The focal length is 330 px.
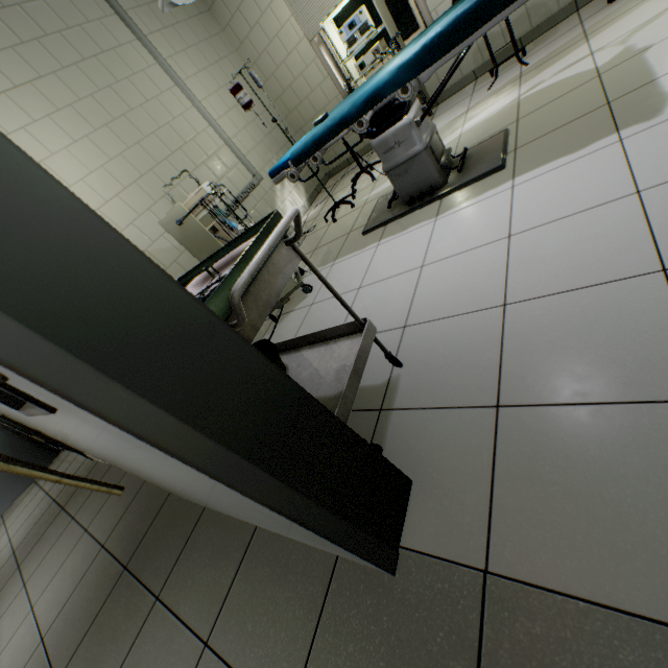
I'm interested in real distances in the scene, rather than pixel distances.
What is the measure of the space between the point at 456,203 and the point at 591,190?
2.82 ft

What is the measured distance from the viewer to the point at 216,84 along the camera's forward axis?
4.30 meters

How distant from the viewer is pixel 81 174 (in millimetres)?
3012

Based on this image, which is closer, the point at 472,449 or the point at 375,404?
the point at 472,449

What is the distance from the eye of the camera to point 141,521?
2176mm

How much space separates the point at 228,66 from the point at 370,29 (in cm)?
204

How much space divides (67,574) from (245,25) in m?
6.15

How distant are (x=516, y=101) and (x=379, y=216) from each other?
4.82 feet

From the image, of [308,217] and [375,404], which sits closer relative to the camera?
[375,404]

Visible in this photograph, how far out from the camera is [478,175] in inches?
90.4

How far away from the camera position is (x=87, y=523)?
269cm

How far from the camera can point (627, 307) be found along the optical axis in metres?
1.11

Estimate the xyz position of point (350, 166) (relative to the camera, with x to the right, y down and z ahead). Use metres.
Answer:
(0.26, -2.65, 5.29)

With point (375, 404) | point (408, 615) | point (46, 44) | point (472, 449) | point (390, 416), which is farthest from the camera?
point (46, 44)

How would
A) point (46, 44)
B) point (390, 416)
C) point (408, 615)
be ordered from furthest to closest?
1. point (46, 44)
2. point (390, 416)
3. point (408, 615)

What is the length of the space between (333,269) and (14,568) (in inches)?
156

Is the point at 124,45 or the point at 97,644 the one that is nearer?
the point at 97,644

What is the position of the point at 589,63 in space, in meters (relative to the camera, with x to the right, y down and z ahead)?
(1.87, -1.98, 2.44)

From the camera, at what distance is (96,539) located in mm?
2408

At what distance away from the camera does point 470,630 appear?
83cm

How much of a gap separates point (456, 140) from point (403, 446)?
3.00m

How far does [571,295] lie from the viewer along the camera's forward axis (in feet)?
4.17

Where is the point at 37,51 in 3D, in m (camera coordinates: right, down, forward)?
(-2.60, -2.47, 2.93)
